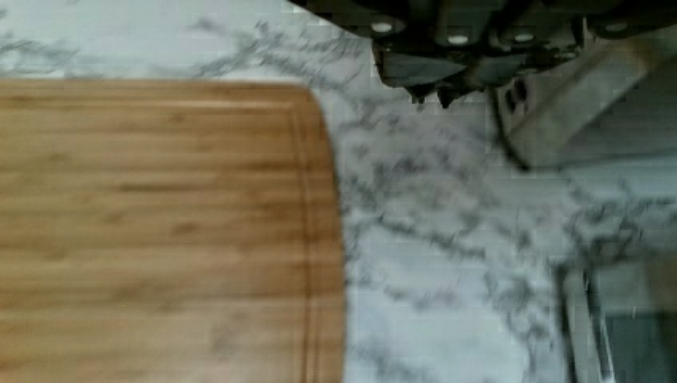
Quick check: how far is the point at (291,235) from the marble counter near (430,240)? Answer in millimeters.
Looks like 107 millimeters.
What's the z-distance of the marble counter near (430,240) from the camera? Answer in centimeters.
It's about 37.5 centimeters away.
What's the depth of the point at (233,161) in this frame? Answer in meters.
Estimated at 0.356 meters.
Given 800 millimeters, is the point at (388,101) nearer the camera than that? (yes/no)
yes
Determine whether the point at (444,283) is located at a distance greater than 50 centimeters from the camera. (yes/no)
no
